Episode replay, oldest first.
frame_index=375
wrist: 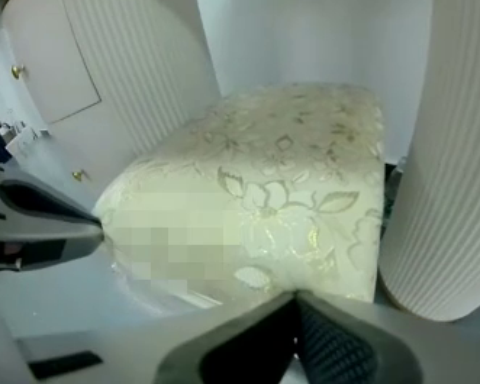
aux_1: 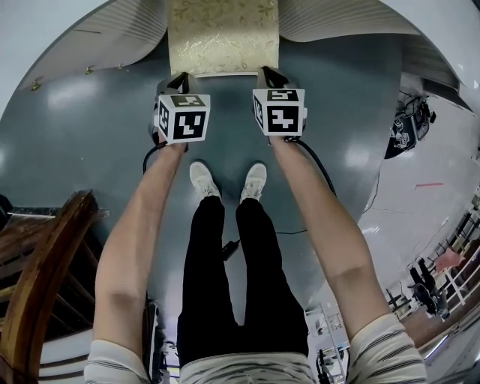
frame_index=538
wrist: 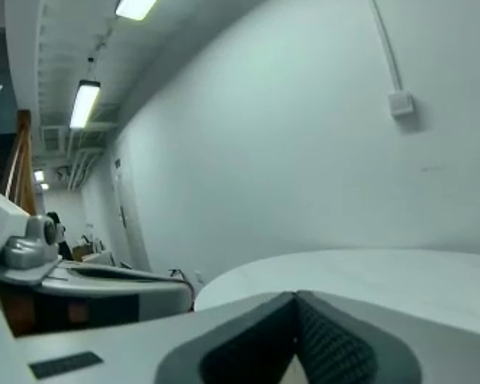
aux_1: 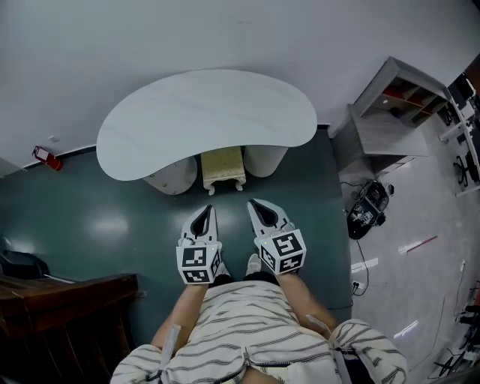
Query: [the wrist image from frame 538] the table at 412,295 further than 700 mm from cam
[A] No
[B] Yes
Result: A
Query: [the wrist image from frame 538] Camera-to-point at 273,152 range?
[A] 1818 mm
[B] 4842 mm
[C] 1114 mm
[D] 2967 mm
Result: C
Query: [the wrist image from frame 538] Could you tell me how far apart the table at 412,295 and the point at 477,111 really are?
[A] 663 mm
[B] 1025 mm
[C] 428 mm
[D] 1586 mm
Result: A
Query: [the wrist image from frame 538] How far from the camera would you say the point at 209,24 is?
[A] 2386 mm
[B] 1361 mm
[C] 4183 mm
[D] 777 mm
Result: B
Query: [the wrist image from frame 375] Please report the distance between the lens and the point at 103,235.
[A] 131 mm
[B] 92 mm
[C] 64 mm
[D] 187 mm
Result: D
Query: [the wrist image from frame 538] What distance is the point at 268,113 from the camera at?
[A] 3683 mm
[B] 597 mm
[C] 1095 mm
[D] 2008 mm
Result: C
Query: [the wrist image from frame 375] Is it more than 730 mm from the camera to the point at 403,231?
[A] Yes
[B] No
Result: B
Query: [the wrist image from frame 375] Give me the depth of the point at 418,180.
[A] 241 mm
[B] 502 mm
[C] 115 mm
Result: A
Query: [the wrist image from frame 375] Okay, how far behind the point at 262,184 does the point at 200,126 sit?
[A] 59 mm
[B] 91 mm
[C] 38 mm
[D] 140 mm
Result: B
